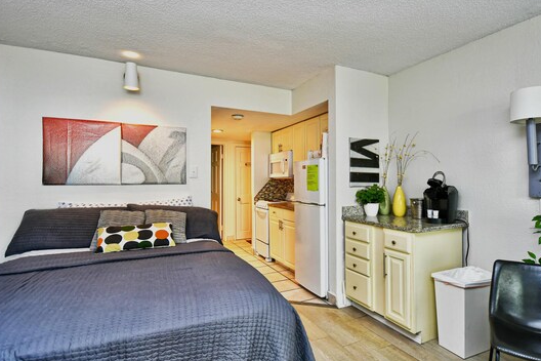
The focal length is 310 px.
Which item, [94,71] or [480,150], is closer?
[480,150]

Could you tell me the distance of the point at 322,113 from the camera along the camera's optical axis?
3955 millimetres

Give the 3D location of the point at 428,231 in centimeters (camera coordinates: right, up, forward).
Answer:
(126, -40, 244)

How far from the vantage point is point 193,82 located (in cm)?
354

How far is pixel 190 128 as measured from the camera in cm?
351

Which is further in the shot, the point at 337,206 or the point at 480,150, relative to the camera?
the point at 337,206

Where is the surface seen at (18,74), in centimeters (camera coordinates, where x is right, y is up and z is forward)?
(-225, 96, 287)

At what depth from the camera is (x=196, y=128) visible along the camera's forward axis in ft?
11.6

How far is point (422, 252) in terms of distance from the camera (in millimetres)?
2467

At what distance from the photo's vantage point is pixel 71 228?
266 cm

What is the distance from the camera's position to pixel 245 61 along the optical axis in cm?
307

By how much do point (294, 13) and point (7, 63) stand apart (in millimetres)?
2593

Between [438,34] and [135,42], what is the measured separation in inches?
101

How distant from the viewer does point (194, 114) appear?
354 centimetres

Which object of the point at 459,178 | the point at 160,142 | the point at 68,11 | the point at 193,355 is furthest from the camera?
the point at 160,142

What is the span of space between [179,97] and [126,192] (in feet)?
3.78

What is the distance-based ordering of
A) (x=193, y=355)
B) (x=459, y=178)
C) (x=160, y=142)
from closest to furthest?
(x=193, y=355) < (x=459, y=178) < (x=160, y=142)

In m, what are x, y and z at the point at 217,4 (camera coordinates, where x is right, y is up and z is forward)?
(-0.35, 1.19, 2.08)

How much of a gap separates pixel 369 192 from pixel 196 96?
2.18 metres

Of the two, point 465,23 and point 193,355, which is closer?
point 193,355

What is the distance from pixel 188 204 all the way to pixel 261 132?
2.45 m

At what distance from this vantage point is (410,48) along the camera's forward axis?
2.74m

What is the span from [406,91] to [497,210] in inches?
59.1
